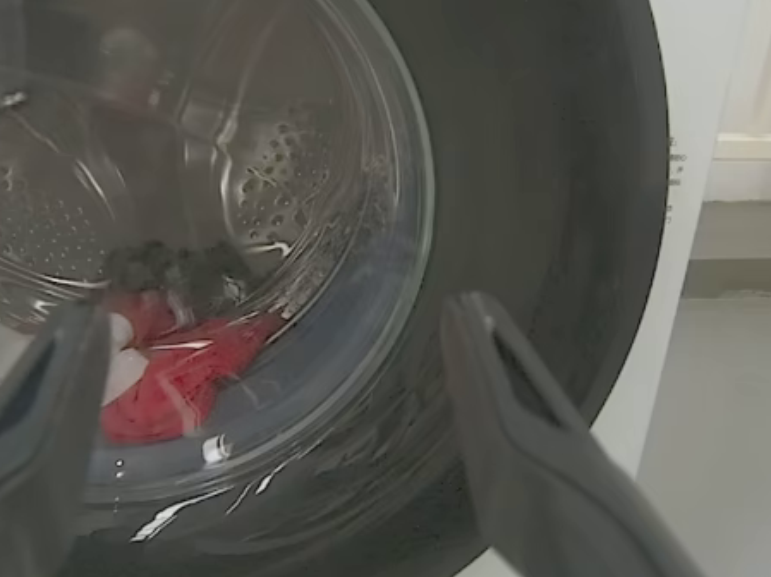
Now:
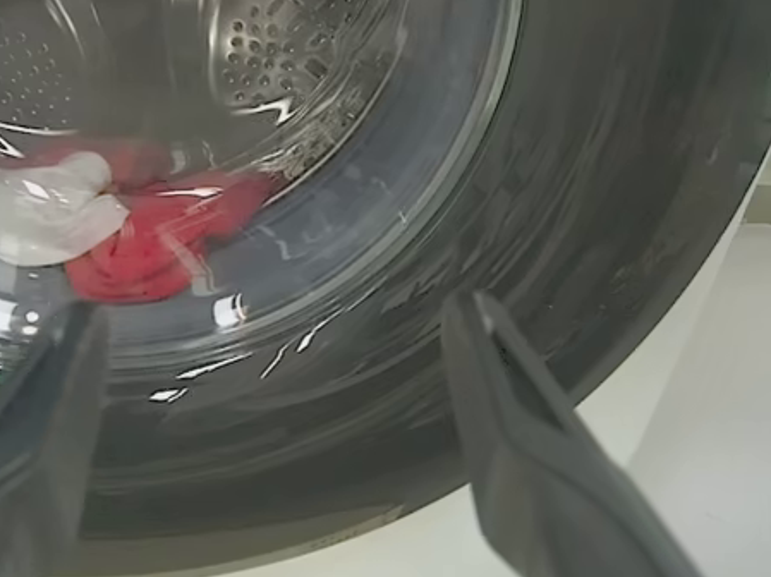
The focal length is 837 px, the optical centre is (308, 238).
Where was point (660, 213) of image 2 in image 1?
[579, 335]
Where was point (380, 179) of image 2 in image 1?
[353, 319]
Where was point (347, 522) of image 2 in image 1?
out of view
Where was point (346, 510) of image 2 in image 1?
out of view
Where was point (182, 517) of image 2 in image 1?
out of view
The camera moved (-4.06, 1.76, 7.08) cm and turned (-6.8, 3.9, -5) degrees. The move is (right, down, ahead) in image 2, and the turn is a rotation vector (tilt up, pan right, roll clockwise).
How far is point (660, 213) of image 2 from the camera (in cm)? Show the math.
In image 1: (579, 335)
Lens distortion: small
With the camera's turn undone = (579, 335) rotated by (6.8, -3.9, 5) degrees = (511, 255)
Disparity in x = 511 − 660 = -149 px
Pixels from centre = 511 − 308 = 203 px
Depth = (focal length × move right − pixels from centre × move ahead) / disparity = (837 × (-4.06) − 203 × 7.08) / (-149) = (-3398.22 − 1437.24) / (-149) = -4835.46 / (-149) = 32.5 cm
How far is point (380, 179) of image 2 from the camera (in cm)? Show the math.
In image 1: (353, 319)
Lens distortion: small
With the camera's turn undone = (353, 319) rotated by (6.8, -3.9, 5) degrees = (293, 221)
Disparity in x = 293 − 380 = -87 px
Pixels from centre = 293 − 308 = -15 px
Depth = (focal length × move right − pixels from centre × move ahead) / disparity = (837 × (-4.06) − (-15) × 7.08) / (-87) = (-3398.22 − (-106.2)) / (-87) = -3292.02 / (-87) = 37.8 cm
